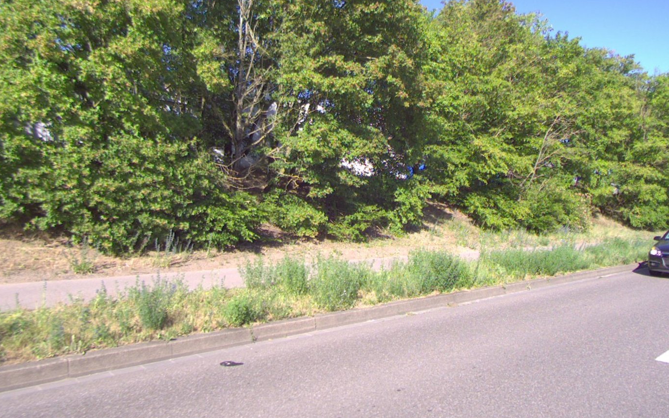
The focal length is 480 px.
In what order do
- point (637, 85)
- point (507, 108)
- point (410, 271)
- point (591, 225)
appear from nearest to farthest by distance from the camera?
point (410, 271), point (507, 108), point (591, 225), point (637, 85)

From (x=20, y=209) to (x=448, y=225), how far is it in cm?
1471

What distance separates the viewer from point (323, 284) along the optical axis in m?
7.55

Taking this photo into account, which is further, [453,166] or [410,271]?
[453,166]

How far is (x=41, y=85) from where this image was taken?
7.98 metres

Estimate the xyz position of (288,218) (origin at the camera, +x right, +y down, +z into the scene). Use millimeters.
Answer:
(-1224, 248, 12666)

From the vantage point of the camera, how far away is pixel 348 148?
12797 millimetres

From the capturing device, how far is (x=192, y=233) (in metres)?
10.5

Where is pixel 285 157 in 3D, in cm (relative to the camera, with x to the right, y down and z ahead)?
(-124, -123, 1203)

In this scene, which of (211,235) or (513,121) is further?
(513,121)

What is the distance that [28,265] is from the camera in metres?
8.09

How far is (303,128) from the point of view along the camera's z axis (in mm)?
12736

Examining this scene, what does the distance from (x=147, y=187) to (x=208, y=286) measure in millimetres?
3474

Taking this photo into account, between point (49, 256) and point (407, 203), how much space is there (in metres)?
10.6

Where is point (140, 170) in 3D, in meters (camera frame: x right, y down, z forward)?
(-3.87, -0.74, 9.44)

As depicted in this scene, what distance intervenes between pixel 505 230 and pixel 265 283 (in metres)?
14.9

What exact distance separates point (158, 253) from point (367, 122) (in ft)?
28.1

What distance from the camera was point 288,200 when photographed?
13.9 m

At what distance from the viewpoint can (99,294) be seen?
6.52 m

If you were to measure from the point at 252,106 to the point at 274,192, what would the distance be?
10.5 ft

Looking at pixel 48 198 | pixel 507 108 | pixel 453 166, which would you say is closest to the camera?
pixel 48 198

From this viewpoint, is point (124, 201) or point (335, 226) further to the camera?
point (335, 226)

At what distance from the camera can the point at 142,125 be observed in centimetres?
919
